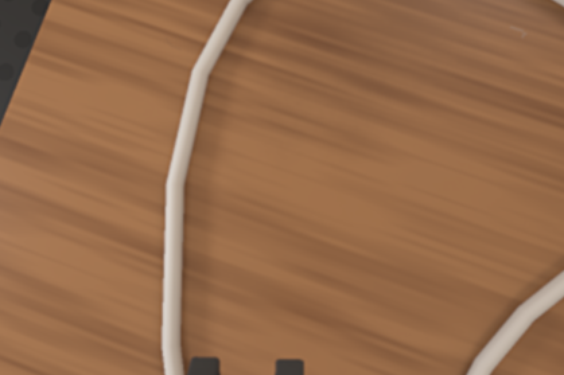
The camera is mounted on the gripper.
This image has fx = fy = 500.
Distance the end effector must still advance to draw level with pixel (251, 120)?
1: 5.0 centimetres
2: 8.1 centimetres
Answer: 2
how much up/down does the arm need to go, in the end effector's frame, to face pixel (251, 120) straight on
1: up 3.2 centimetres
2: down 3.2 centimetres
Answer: 1
